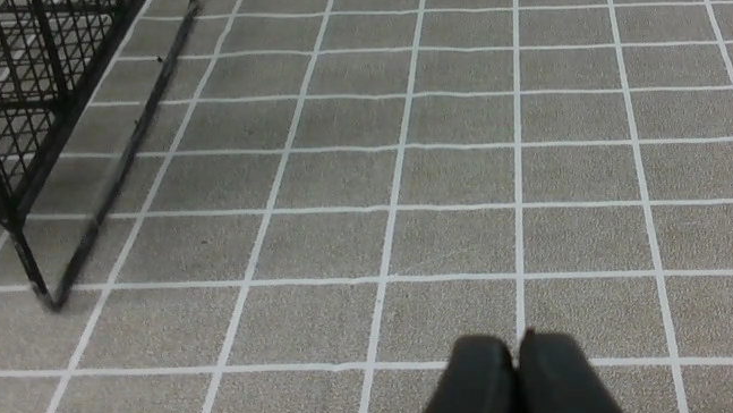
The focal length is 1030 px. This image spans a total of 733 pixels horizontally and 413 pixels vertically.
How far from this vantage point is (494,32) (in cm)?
48.3

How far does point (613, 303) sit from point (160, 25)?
0.293 m

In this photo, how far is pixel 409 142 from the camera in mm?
419

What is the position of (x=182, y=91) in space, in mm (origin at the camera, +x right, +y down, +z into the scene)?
(-82, -52, 475)

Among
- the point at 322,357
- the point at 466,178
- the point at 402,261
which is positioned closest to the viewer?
the point at 322,357

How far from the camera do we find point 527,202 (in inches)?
14.96

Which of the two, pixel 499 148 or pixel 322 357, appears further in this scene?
pixel 499 148

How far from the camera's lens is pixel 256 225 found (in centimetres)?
39.0

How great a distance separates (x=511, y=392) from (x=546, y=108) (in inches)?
13.31

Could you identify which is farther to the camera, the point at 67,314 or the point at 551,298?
the point at 67,314

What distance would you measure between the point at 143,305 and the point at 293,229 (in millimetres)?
59

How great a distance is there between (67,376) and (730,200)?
23.4 cm

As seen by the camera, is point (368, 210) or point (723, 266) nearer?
point (723, 266)

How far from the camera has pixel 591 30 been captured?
1.554 feet

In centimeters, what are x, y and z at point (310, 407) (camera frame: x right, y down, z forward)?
(-1.6, 6.0, 31.7)

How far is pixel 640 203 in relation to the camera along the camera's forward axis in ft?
1.214

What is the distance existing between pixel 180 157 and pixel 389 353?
0.148 metres

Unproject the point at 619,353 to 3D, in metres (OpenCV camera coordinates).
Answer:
(0.078, 0.046, 0.316)

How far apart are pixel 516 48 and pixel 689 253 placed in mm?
157

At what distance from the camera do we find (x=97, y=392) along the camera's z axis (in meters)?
0.336

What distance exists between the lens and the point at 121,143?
0.445 metres

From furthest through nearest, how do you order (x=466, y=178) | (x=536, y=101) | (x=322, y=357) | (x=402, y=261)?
(x=536, y=101) > (x=466, y=178) > (x=402, y=261) > (x=322, y=357)

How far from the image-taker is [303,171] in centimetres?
41.3
